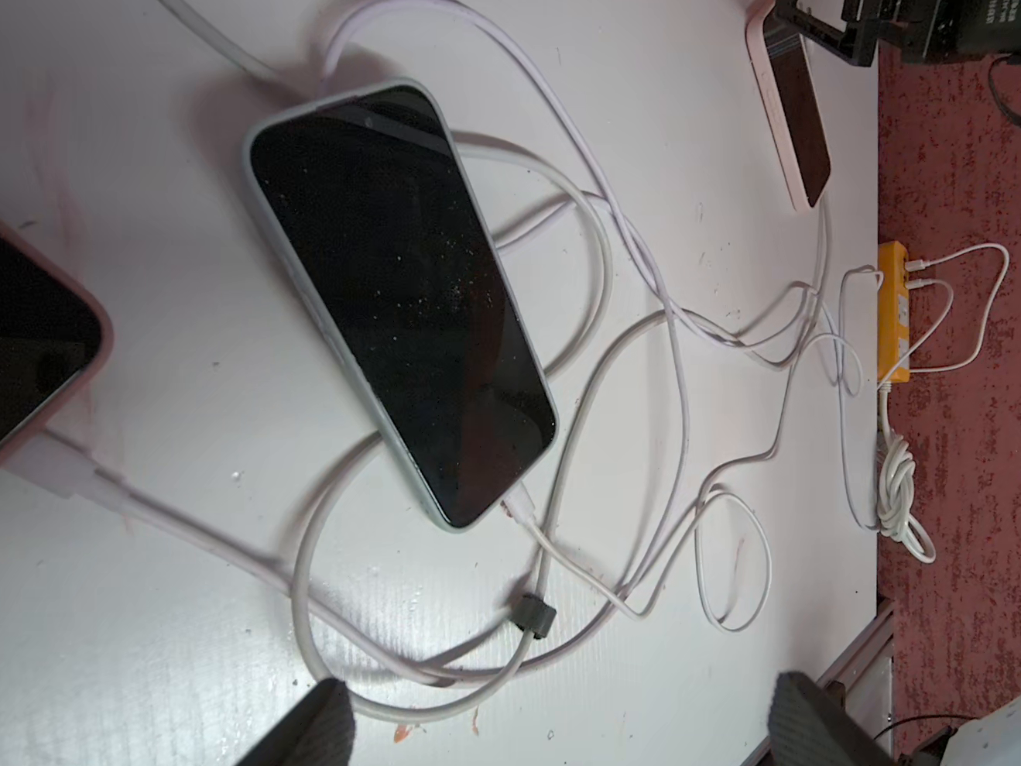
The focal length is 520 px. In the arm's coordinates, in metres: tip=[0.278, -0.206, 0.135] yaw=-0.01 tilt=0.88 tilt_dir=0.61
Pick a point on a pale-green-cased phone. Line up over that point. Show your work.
Pale-green-cased phone: at (400, 297)
Where the gripper would land: (314, 556)
Error right in the picture ≈ 0.025 m
Error up in the picture ≈ 0.087 m
Picture right, in the arm's axes = (cos(yaw), sin(yaw)) = (cos(-0.01), sin(-0.01)) = (1.000, -0.010)
Picture up, in the arm's axes = (-sin(yaw), cos(yaw)) = (0.010, 1.000)
Move = error right × picture right + error up × picture up = 0.025 × (1.000, -0.010) + 0.087 × (0.010, 1.000) = (0.026, 0.087) m
Goal = tip + move = (0.278, -0.206) + (0.026, 0.087) = (0.304, -0.119) m
Length of the move = √(0.026² + 0.087²) = 0.091 m
Lined up already (within 0.02 m)? 0.091 ≥ 0.02, so no
